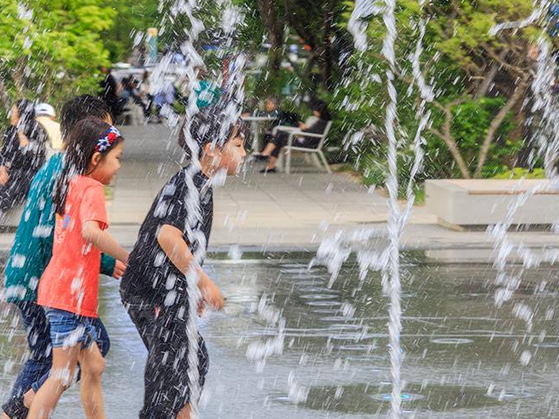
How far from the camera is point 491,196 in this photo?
1698 cm

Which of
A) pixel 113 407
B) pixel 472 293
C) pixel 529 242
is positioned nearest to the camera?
pixel 113 407

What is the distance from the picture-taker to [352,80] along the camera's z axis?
88.2 ft

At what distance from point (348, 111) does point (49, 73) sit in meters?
6.93

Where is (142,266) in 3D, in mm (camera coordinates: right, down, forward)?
(-552, 230, 6150)

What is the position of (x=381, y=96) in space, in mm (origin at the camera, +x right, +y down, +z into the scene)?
(1604, -1778, 24086)

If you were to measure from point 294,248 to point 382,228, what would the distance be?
69.7 inches

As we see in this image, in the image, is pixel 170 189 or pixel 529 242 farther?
pixel 529 242

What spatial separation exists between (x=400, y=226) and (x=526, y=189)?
1479 mm

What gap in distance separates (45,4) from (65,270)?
16.7 m

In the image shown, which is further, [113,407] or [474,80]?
[474,80]

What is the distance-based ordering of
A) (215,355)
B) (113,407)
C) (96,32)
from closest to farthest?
(113,407) < (215,355) < (96,32)

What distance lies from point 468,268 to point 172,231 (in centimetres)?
831

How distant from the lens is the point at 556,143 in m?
21.0

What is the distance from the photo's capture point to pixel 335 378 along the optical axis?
345 inches

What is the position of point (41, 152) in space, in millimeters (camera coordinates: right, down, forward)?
(-1964, -471, 12691)

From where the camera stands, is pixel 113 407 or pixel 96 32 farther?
pixel 96 32

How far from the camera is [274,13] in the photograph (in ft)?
112

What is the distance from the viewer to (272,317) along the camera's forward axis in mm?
11108

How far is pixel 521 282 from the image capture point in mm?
12971

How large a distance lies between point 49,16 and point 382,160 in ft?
18.6

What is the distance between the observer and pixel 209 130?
6.02 metres

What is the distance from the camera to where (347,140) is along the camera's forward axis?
27744 millimetres
